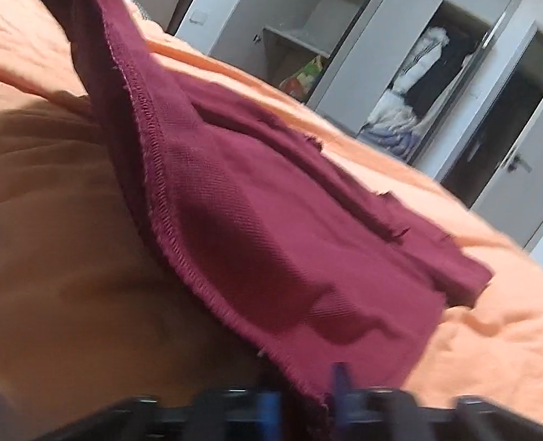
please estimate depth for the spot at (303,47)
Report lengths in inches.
Looks like 128.5 in.

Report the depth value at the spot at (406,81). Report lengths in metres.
It's 2.847 m away.

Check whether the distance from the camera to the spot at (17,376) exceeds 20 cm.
Nope

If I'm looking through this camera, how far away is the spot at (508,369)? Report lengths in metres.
Maybe 0.270 m.

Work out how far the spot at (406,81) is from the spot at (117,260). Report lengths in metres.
They're about 3.071 m apart.

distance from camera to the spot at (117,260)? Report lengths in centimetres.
Depth: 18.1 cm.

